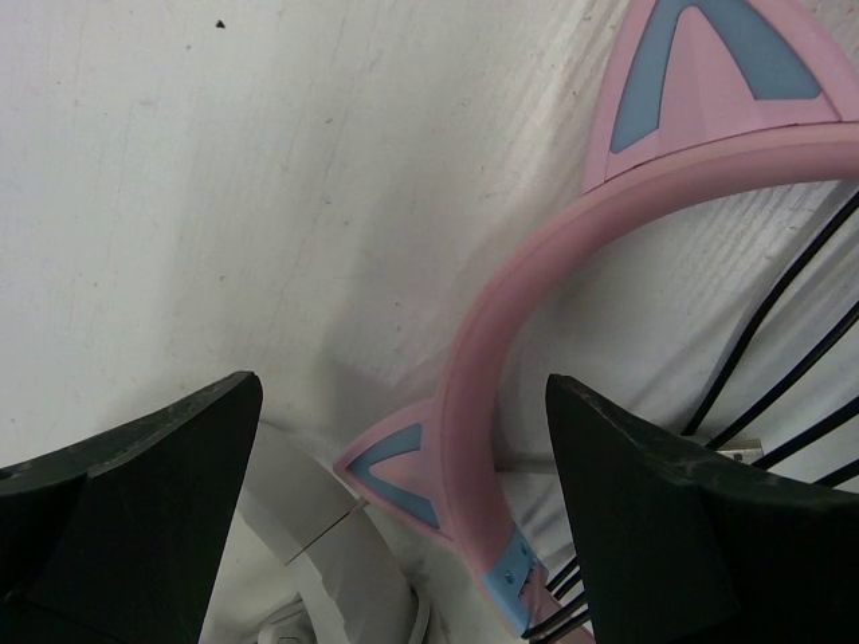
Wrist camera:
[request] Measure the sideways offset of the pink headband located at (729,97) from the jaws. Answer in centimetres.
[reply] Estimate: 6.7 centimetres to the right.
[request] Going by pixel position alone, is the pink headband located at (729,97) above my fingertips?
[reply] Yes.
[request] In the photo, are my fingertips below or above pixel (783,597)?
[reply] The fingertips appear above pixel (783,597) in the photo.
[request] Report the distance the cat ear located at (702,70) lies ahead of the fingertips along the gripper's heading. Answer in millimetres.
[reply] 26 millimetres along the approach axis.
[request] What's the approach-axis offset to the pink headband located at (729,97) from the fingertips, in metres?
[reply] It's 0.021 metres.
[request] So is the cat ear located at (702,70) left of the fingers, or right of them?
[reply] The cat ear located at (702,70)? right.
